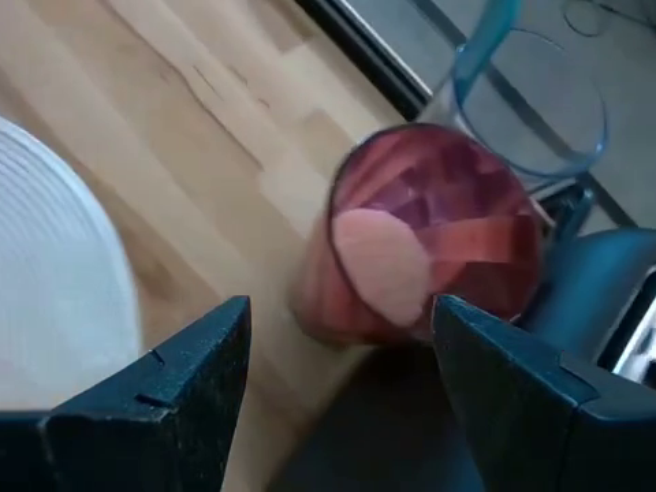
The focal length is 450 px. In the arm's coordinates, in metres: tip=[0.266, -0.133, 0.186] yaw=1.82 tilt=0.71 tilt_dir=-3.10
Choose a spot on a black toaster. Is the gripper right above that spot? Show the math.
Black toaster: pixel (655, 315)
Going straight down, the gripper lands at: (274, 372)
Gap right in the image: about 0.115 m
Gap up in the image: about 0.011 m
Image right, in the arm's axes = (cos(yaw), sin(yaw)) = (cos(1.82), sin(1.82)) = (-0.247, 0.969)
Image up, in the arm's axes = (-sin(yaw), cos(yaw)) = (-0.969, -0.247)
Move = gap right * image right + gap up * image up = 0.115 * (-0.247, 0.969) + 0.011 * (-0.969, -0.247) = (-0.039, 0.109) m
Goal = tip + move = (0.266, -0.133) + (-0.039, 0.109) = (0.227, -0.024) m
Length of the move = sqrt((-0.039)^2 + 0.109^2) = 0.116 m
Lined up (within 0.02 m)? 0.116 >= 0.02, so no
